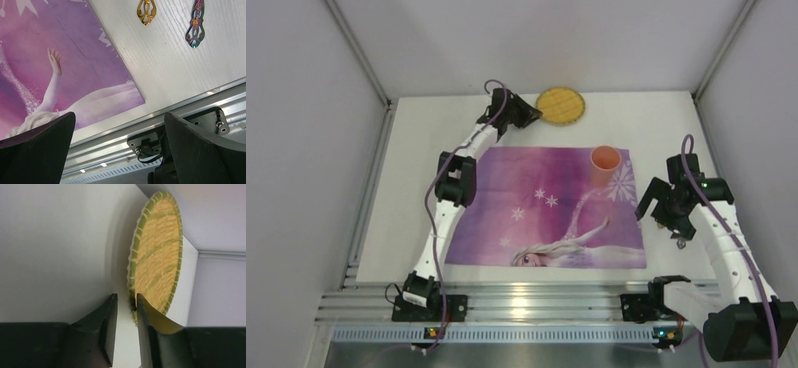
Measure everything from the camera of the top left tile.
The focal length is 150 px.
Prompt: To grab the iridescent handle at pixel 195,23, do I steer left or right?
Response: right

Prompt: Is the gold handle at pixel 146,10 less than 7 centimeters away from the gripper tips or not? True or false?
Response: False

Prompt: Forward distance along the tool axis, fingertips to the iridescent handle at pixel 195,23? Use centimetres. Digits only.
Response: 12.4

